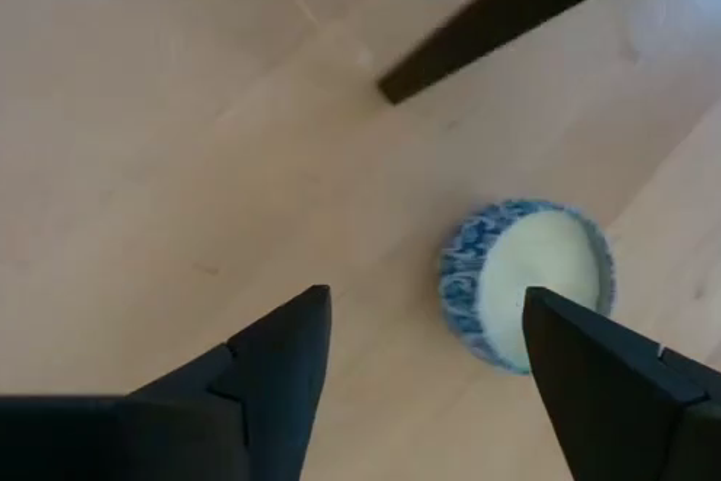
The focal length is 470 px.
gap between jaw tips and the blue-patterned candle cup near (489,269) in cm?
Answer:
It measures 5.0 centimetres.
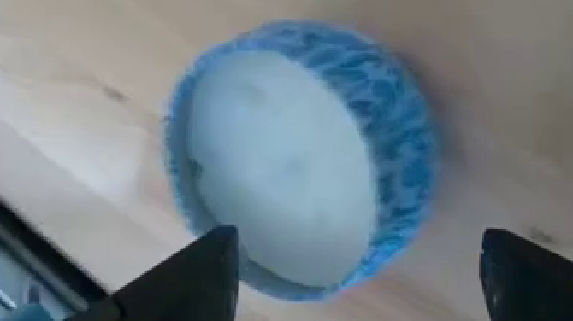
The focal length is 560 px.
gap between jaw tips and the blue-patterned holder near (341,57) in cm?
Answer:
It measures 3.9 centimetres.
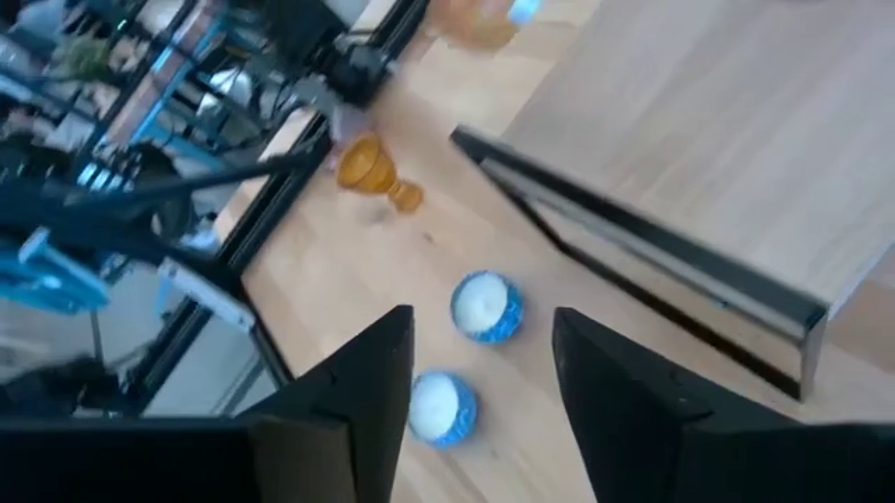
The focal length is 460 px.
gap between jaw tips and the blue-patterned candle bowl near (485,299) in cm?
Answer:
It measures 29.2 centimetres.
